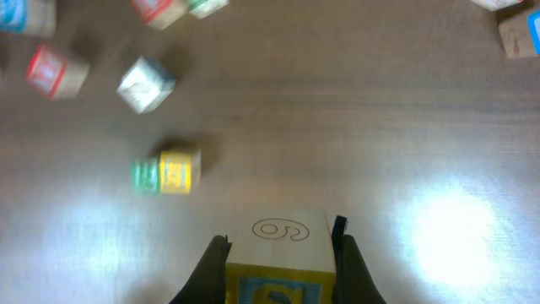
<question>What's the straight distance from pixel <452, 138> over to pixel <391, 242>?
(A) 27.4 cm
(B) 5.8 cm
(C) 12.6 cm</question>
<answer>C</answer>
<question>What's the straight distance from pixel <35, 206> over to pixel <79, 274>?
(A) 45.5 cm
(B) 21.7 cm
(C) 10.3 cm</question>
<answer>C</answer>
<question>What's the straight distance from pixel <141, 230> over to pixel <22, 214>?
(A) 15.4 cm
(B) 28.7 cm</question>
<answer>A</answer>
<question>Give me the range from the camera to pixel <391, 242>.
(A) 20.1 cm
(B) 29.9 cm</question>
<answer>B</answer>
